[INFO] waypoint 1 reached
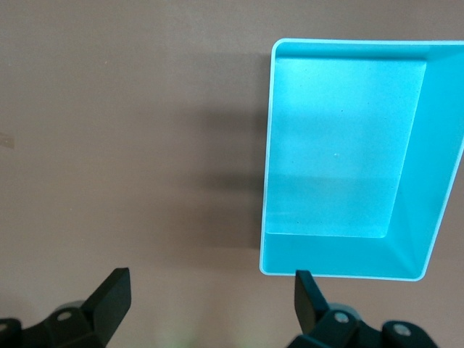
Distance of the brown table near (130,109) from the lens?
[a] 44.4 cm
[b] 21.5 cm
a
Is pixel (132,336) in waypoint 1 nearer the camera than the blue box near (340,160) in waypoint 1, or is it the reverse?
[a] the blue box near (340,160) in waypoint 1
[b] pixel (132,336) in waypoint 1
a
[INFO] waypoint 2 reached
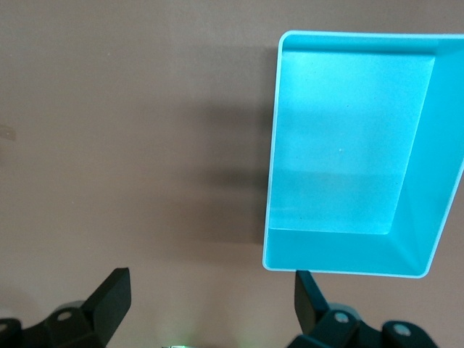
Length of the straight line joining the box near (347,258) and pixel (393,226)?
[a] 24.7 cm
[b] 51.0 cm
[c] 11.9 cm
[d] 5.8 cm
c
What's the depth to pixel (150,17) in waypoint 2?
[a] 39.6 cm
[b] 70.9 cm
a
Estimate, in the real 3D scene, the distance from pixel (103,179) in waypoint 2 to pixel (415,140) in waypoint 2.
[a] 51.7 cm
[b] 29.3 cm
a
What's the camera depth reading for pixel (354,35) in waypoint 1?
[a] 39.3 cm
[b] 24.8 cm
a
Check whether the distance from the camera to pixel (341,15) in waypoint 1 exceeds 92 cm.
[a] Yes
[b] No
b
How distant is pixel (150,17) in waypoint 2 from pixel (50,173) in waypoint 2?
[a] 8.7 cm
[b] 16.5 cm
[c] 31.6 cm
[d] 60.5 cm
c
